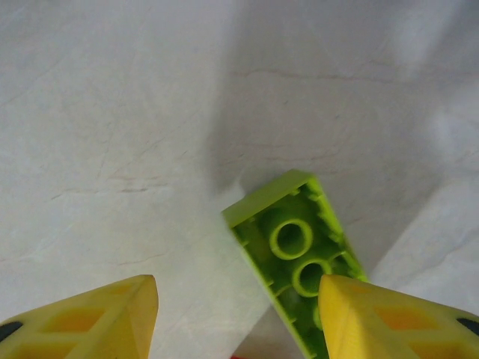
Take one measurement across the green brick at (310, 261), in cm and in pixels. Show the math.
Real size ~ 3.2 cm
Opposite edges: (265, 288), (347, 241)
Apparent size = sqrt((347 - 265)**2 + (288 - 241)**2) = 95 px
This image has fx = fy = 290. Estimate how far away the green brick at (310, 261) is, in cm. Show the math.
Distance from the camera = focal length * real size / apparent size = 290 * 3.2 / 95 = 9.8 cm
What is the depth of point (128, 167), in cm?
10.4
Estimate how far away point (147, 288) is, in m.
0.084
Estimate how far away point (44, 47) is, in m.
0.094
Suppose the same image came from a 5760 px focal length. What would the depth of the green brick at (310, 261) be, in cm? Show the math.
Distance from the camera = focal length * real size / apparent size = 5760 * 3.2 / 95 = 194.0 cm
